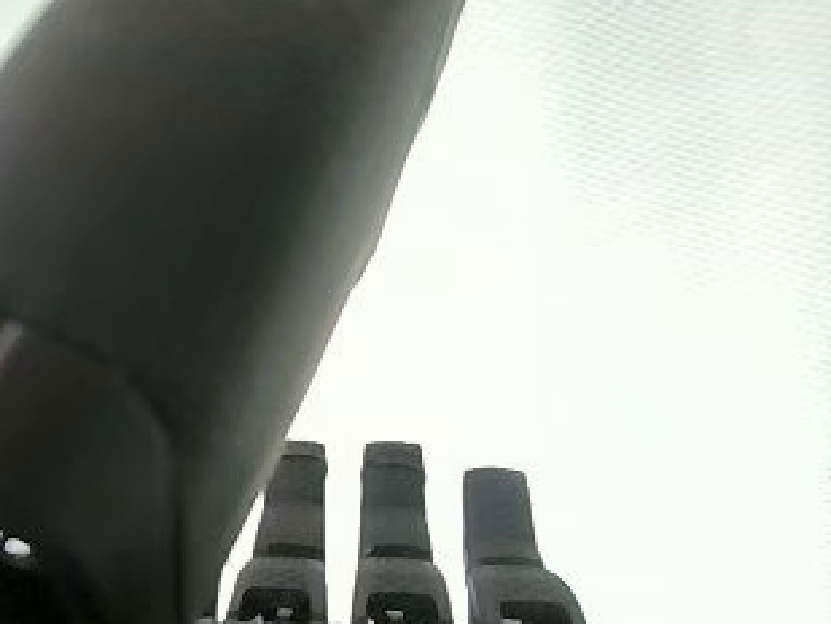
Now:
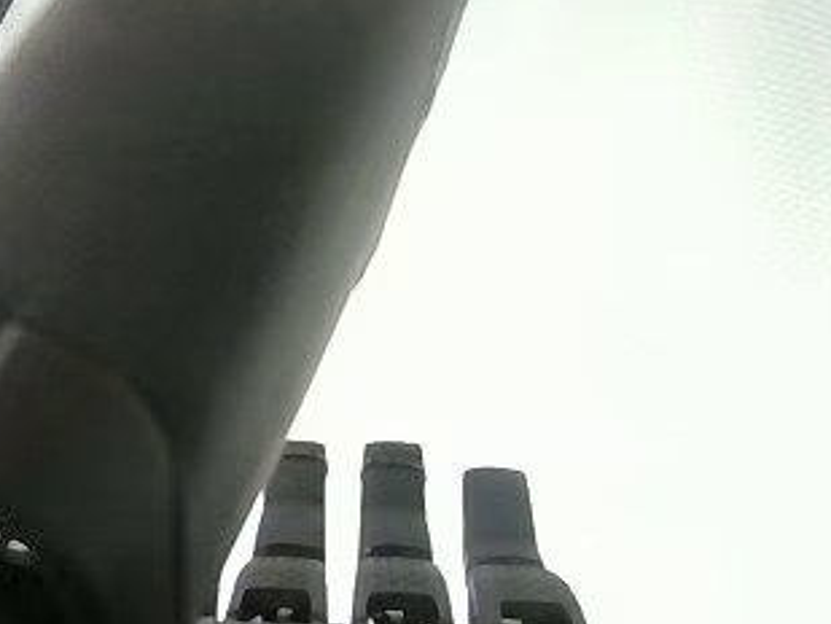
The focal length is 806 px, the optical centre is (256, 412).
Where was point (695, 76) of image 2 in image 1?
[511, 73]
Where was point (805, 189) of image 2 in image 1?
[600, 184]
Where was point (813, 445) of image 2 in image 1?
[601, 415]
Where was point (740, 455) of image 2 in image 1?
[544, 423]
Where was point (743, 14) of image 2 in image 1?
[553, 19]
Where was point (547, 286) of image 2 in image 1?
[386, 260]
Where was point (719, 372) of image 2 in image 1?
[527, 347]
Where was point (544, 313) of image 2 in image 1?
[384, 285]
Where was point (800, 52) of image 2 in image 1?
[599, 58]
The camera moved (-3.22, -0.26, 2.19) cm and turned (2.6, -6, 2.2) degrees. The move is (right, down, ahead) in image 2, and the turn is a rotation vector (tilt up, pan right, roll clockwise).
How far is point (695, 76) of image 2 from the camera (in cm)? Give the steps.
In image 1: (511, 73)
Lens distortion: small
Corrected for the turn = (511, 73) rotated by (-2.6, 6, -2.2) degrees = (589, 92)
Shift in x = 589 - 695 = -106 px
Pixels from centre = 589 - 256 = 333 px
Depth = (focal length * move right - pixels from centre * move ahead) / shift = (806 * (-3.22) - 333 * 2.19) / (-106) = (-2595.32 - 729.27) / (-106) = -3324.59 / (-106) = 31.4 cm
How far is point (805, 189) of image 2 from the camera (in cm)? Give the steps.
In image 1: (600, 184)
Lens distortion: small
Corrected for the turn = (600, 184) rotated by (-2.6, 6, -2.2) degrees = (691, 197)
Shift in x = 691 - 805 = -114 px
Pixels from centre = 691 - 256 = 435 px
Depth = (focal length * move right - pixels from centre * move ahead) / shift = (806 * (-3.22) - 435 * 2.19) / (-114) = (-2595.32 - 952.65) / (-114) = -3547.97 / (-114) = 31.1 cm
